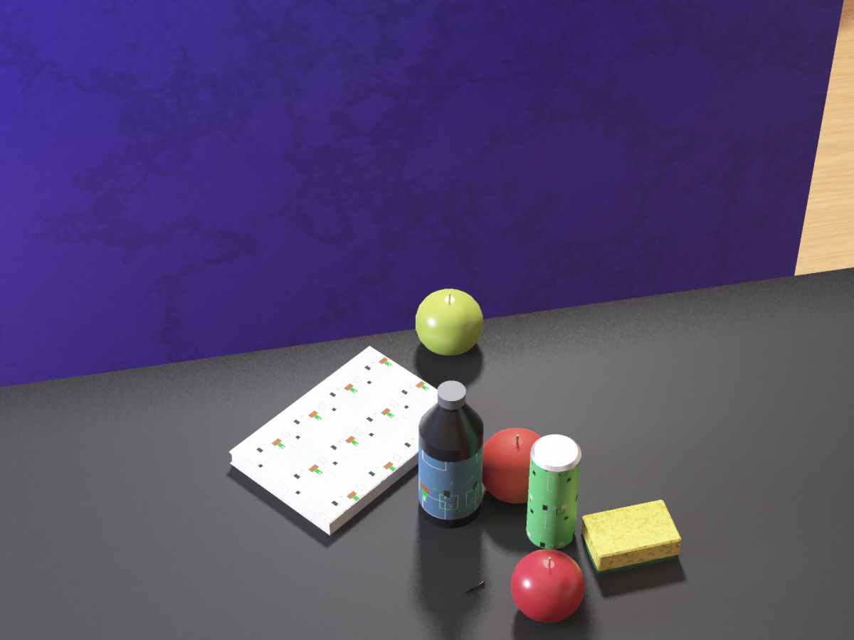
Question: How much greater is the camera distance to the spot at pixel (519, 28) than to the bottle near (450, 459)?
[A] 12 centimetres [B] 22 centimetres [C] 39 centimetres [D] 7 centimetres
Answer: [C] 39 centimetres

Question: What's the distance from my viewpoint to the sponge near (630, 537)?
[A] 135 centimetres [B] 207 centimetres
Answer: [B] 207 centimetres

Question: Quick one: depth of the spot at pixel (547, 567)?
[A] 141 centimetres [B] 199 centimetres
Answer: [B] 199 centimetres

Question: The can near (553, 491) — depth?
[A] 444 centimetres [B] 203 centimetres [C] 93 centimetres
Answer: [B] 203 centimetres

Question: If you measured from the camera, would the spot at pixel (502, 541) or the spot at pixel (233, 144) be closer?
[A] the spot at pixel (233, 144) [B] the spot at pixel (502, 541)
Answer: [B] the spot at pixel (502, 541)

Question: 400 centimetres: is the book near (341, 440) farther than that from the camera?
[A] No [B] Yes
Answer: [A] No

